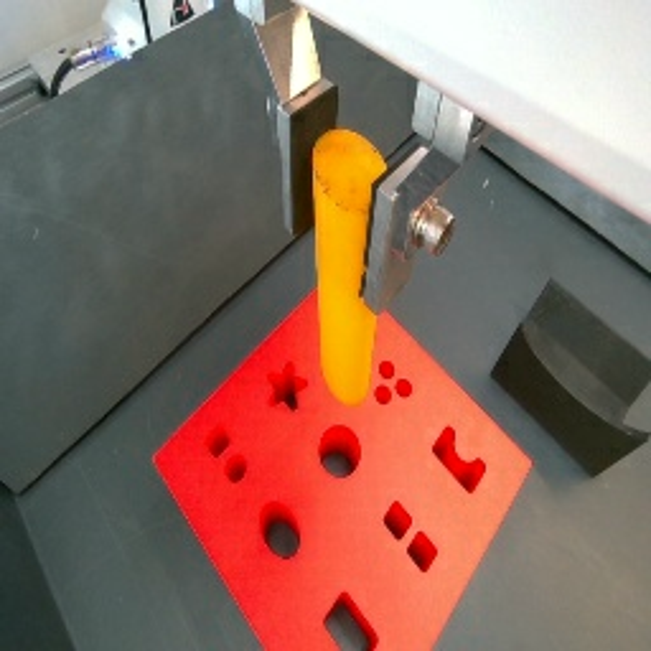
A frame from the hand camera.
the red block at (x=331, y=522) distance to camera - 31.3cm
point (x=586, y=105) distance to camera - 6.1cm
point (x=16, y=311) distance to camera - 34.8cm
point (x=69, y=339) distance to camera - 37.2cm
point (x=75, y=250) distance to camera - 36.8cm
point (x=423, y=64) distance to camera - 7.7cm
